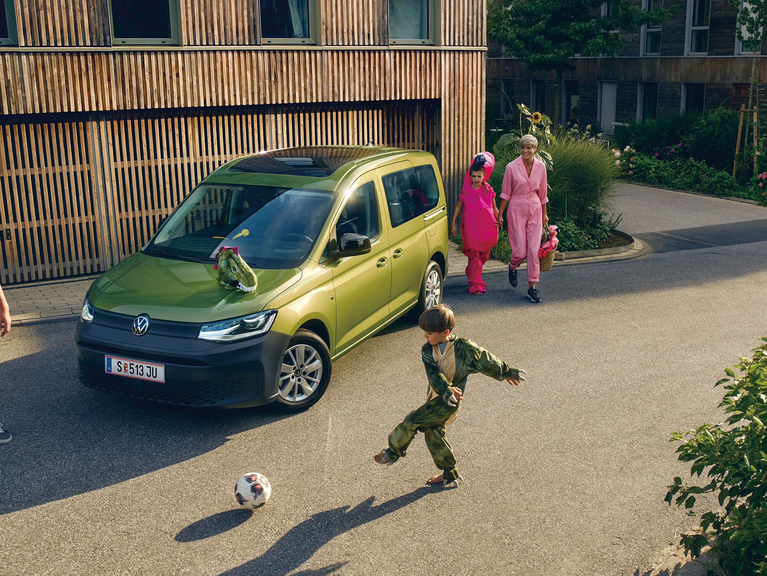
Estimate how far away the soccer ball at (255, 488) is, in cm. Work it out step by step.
Edges: (252, 472), (252, 509)
Real span: about 23.4 cm
Apparent span = 509 - 472 = 37 px
Focal length: about 820 px
Depth = focal length * real span / apparent span = 820 * 23.4 / 37 = 518.6 cm
